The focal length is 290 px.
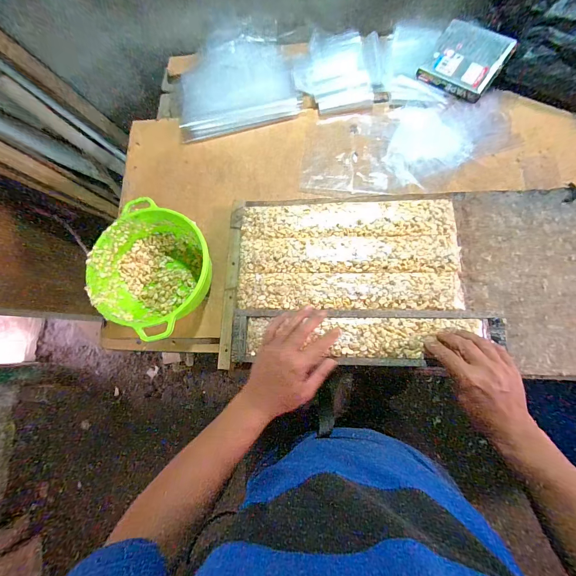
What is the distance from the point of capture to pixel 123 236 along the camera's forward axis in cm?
54.2

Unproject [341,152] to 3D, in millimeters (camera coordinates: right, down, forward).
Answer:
(113, -287, 614)

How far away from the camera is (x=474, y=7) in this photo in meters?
0.604

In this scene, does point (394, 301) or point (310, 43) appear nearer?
point (394, 301)

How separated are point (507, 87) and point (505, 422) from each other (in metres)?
0.694

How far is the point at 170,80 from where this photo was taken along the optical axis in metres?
0.723

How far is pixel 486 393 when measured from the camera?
0.355 m

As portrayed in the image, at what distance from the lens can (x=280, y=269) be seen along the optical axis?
0.502 metres

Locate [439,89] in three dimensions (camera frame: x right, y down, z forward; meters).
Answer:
(0.317, -0.415, 0.604)

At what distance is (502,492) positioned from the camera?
1.163 ft

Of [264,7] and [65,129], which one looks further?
[65,129]

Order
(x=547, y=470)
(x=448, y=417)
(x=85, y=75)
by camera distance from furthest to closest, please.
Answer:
1. (x=85, y=75)
2. (x=448, y=417)
3. (x=547, y=470)

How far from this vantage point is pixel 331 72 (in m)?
0.649

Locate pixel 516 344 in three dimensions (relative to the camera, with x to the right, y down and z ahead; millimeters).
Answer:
(372, 92, 469)

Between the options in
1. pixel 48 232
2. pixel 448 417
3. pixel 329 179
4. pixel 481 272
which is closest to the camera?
pixel 448 417

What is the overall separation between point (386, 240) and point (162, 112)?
63.2cm

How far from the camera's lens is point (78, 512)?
4.465 feet

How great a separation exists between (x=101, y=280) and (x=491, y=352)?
62.9cm

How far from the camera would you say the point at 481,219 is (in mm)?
525

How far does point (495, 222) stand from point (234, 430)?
1.844 ft

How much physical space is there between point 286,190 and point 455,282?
0.374m

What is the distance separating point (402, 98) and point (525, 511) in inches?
28.21
